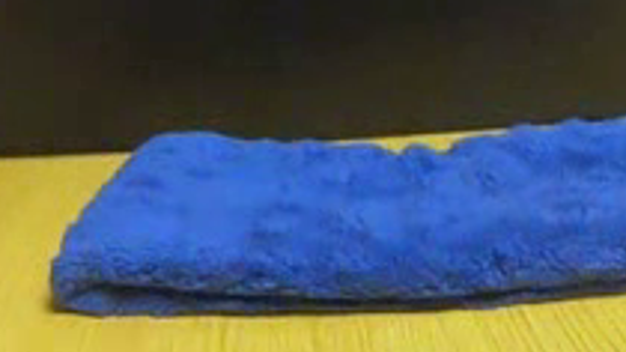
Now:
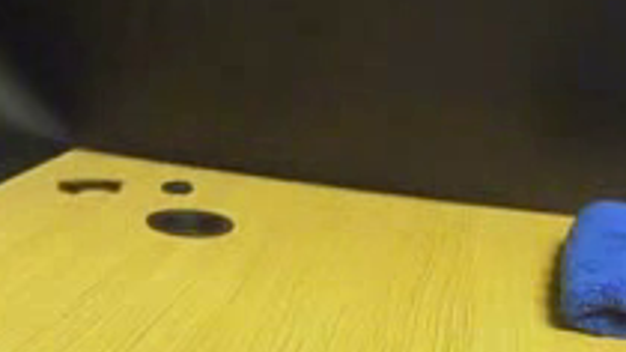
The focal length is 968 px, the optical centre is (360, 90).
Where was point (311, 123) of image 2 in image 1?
out of view
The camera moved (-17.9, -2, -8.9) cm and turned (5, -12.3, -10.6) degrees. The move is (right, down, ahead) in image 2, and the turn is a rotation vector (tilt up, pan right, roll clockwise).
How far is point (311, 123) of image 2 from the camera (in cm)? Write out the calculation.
Match in image 1: out of view, so can't triangulate
Estimated depth ≈ 70.6 cm
